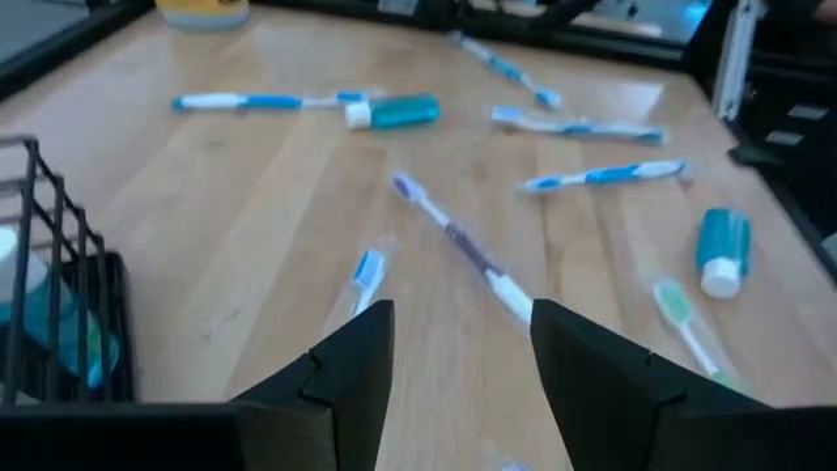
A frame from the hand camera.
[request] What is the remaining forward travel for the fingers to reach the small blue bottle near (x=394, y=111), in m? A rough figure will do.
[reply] 0.33
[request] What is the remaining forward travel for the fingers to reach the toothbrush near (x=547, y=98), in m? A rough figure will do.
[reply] 0.40
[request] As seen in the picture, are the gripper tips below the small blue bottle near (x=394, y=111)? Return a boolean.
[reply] true
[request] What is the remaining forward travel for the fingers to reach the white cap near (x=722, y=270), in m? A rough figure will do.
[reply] 0.18
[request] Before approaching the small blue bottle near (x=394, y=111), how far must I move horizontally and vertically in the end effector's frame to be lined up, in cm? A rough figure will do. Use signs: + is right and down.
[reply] -4, -3
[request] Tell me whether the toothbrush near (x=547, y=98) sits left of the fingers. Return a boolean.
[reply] false
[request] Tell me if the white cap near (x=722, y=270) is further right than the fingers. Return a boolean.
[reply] true
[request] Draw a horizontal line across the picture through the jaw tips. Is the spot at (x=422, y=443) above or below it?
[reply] below
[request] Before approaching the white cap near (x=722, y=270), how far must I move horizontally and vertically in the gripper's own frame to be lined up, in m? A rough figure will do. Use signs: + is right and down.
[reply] 0.21, 0.07
